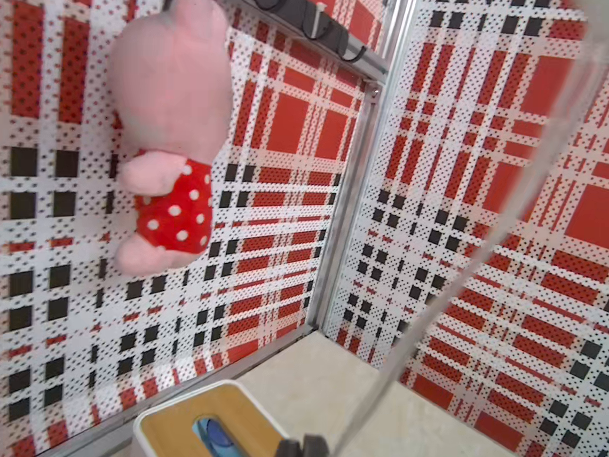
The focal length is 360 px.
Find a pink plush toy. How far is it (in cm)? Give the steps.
Position in the image: (171, 60)
Endpoints: (124, 126), (229, 123)
Size in the image = √((229 - 124)² + (126 - 123)²) = 105 px
Real size ≈ 7.5 cm
Depth = focal length · real size / size in the image = 360 · 7.5 / 105 = 25.7 cm
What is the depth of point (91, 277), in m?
0.364
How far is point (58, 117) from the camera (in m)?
0.282
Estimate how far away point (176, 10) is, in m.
0.233
